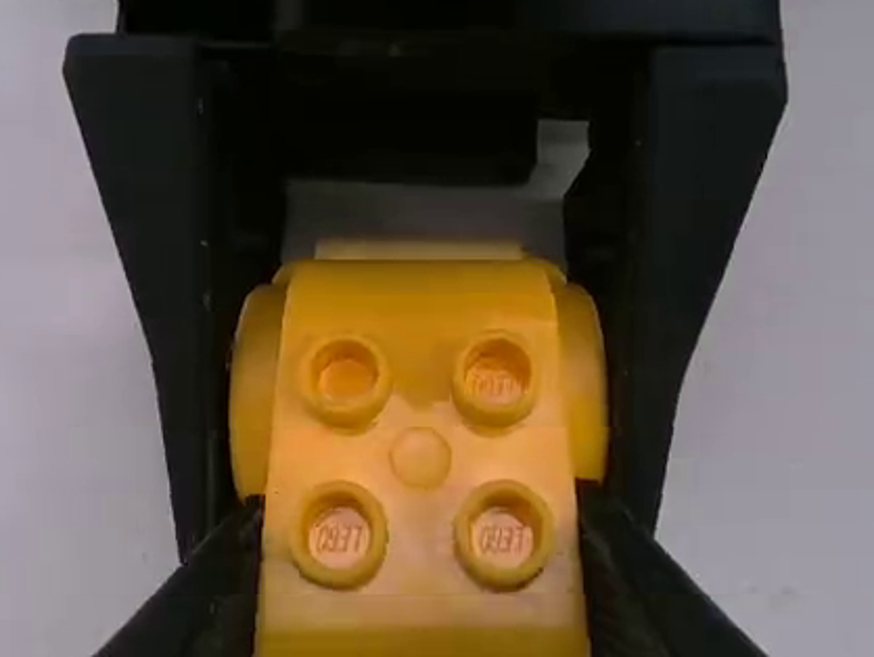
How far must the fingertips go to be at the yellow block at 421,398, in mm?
18 mm from the fingertips.
